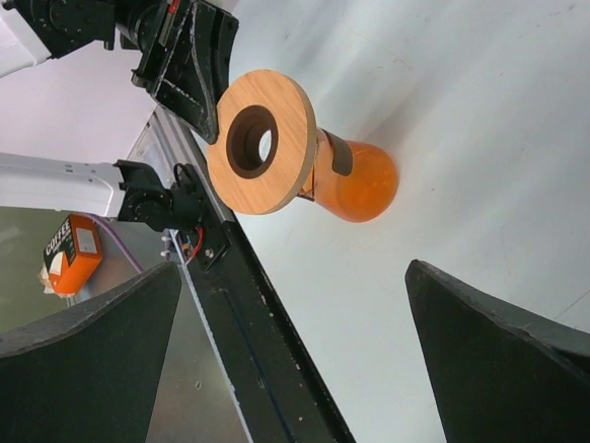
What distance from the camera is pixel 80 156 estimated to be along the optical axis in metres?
0.845

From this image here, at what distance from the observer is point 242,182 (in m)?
0.337

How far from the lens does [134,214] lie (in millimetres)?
557

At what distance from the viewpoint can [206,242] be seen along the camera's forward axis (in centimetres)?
63.1

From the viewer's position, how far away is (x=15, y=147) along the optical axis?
2.517 ft

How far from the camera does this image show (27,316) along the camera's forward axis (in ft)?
5.096

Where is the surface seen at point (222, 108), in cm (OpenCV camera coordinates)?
(-6.5, -10.0, 35.4)

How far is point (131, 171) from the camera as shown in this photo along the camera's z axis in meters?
0.561

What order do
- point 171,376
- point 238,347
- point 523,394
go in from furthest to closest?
point 171,376 > point 238,347 > point 523,394

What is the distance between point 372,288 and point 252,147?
19.9cm

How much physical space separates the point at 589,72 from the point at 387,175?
18.9 centimetres

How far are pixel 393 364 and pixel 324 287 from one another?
0.388ft

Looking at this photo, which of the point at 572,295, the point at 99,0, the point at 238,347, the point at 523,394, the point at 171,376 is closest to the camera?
the point at 523,394

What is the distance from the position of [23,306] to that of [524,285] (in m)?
1.757

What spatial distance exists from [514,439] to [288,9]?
637mm

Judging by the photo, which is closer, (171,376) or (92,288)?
(171,376)

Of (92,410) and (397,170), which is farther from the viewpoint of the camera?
(397,170)

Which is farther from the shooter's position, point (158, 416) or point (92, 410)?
point (158, 416)

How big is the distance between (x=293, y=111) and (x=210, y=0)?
0.523 feet

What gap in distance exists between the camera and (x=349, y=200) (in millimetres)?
398

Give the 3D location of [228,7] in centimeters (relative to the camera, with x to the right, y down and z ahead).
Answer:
(-12.0, -38.6, 71.4)

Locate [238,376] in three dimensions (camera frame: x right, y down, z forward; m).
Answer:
(-0.077, 0.213, 0.541)

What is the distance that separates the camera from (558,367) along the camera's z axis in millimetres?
64
